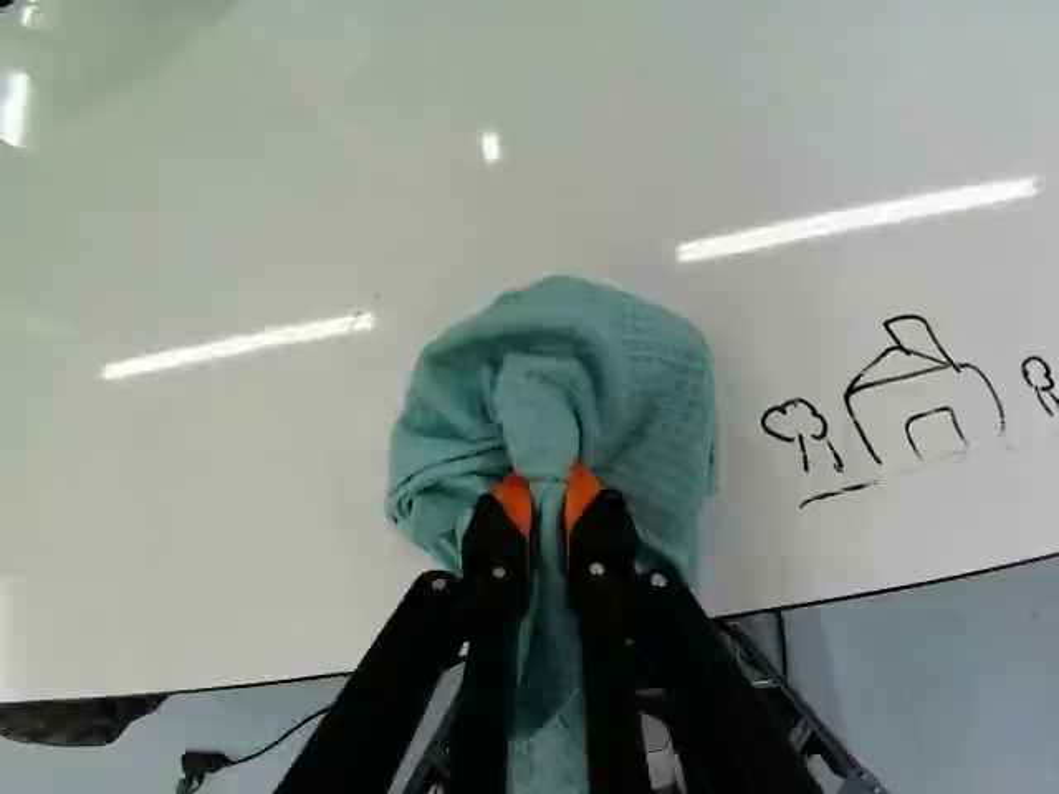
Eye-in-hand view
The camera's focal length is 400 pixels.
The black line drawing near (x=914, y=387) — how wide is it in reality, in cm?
Looks like 7.0 centimetres.

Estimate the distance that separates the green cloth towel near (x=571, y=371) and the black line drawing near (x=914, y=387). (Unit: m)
It's about 0.191 metres.

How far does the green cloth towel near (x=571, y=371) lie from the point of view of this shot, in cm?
Maybe 15.4 centimetres.

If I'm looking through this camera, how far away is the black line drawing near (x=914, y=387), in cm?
About 20.4 centimetres from the camera.

